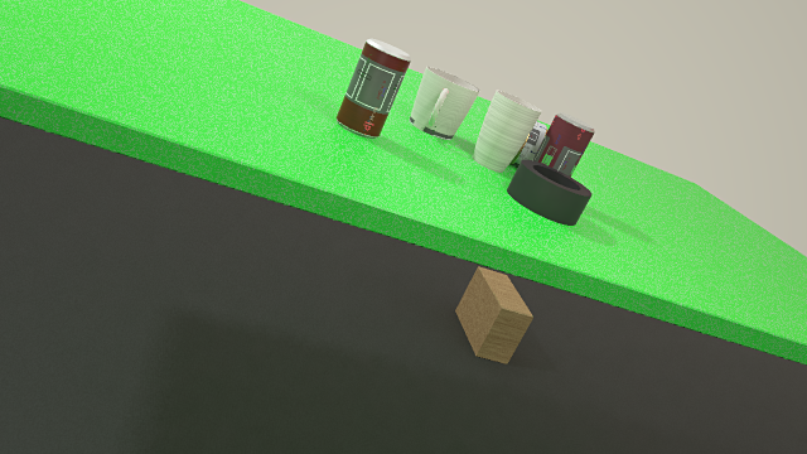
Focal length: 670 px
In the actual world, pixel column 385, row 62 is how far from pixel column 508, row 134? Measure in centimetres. 25.0 centimeters
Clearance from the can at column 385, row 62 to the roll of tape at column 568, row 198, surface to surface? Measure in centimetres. 20.2 centimeters
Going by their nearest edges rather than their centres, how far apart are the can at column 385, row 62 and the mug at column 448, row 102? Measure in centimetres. 12.4 centimeters
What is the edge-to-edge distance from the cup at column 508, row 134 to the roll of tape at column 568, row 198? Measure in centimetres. 4.9 centimeters
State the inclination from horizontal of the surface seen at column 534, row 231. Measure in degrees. 0 deg
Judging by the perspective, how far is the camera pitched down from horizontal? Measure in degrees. 20 deg
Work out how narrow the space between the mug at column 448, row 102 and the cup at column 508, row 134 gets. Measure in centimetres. 4.0 centimeters
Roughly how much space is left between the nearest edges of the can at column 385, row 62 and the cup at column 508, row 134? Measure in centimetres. 17.7 centimeters
